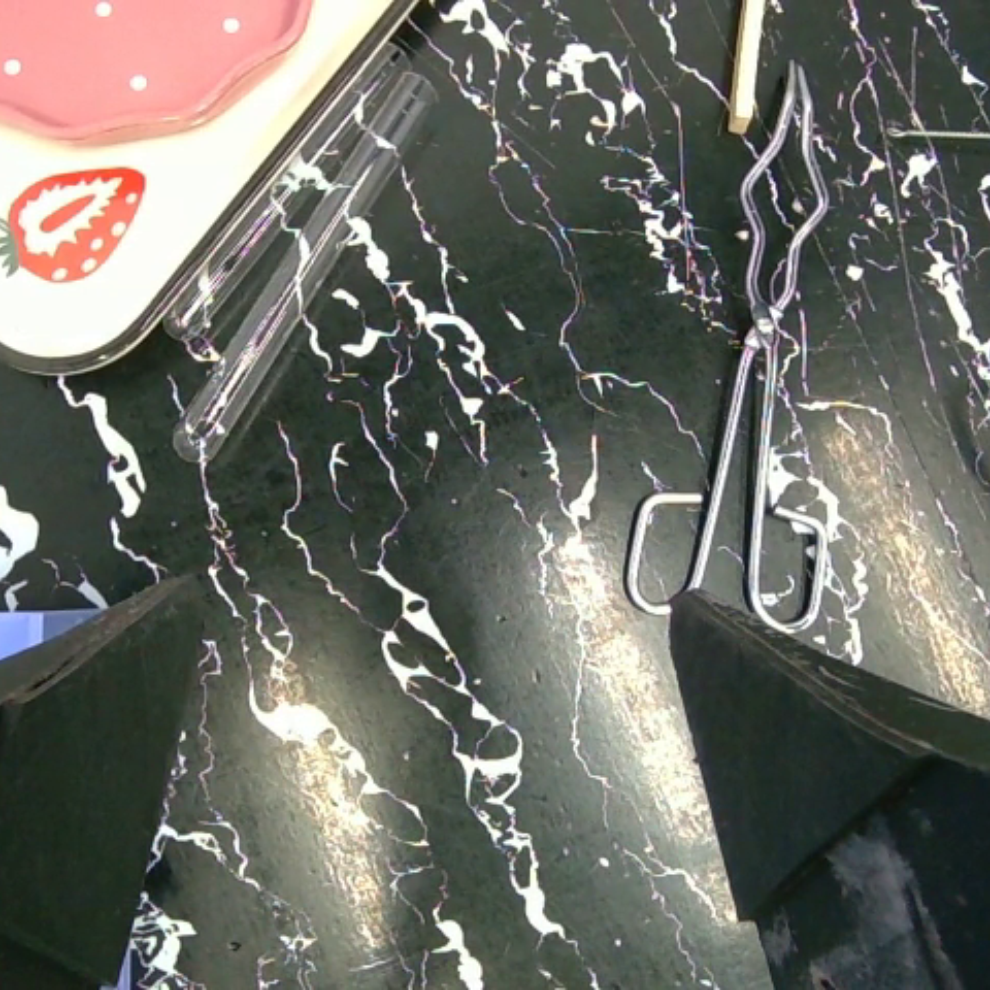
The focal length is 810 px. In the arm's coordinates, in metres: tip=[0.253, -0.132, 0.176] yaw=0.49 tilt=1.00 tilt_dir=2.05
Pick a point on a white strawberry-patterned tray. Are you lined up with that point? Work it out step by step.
White strawberry-patterned tray: at (46, 246)
Going straight down, the gripper lands at: (436, 608)
Gap right in the picture ~ -0.160 m
Gap up in the picture ~ 0.142 m
Picture right, in the arm's axes = (cos(yaw), sin(yaw)) = (cos(0.49), sin(0.49)) = (0.882, 0.471)
Picture up, in the arm's axes = (-sin(yaw), cos(yaw)) = (-0.471, 0.882)
Move = gap right * picture right + gap up * picture up = -0.160 * (0.882, 0.471) + 0.142 * (-0.471, 0.882) = (-0.208, 0.050) m
New position = tip + move = (0.253, -0.132) + (-0.208, 0.050) = (0.045, -0.082) m
Length of the move = sqrt((-0.208)**2 + 0.050**2) = 0.214 m
Lined up (within 0.02 m)? 0.214 >= 0.02, so no
